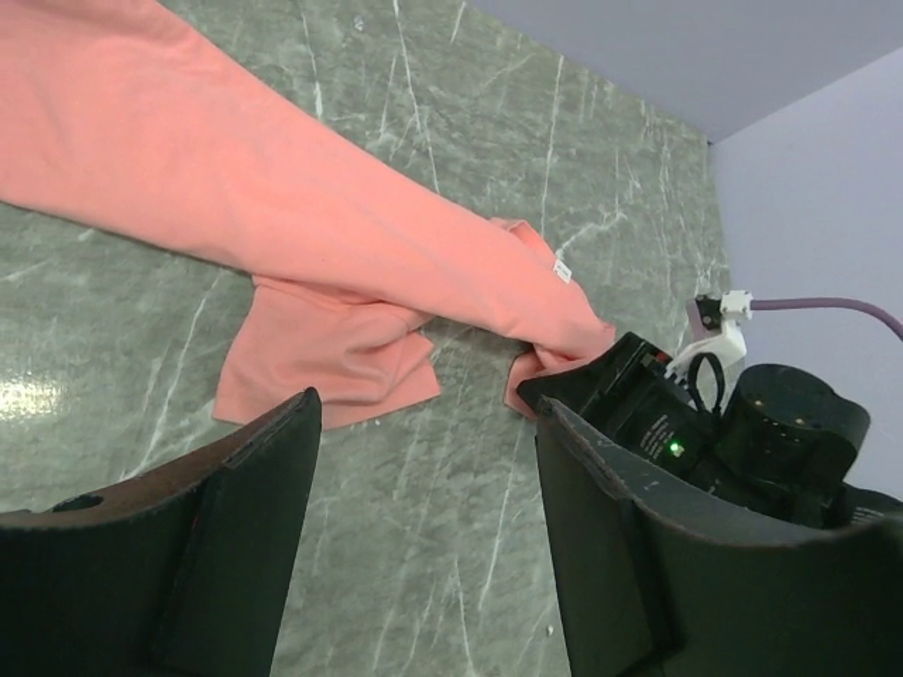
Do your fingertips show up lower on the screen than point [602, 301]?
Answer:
yes
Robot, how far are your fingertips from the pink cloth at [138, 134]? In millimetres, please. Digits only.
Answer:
334
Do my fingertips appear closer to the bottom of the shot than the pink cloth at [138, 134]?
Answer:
yes
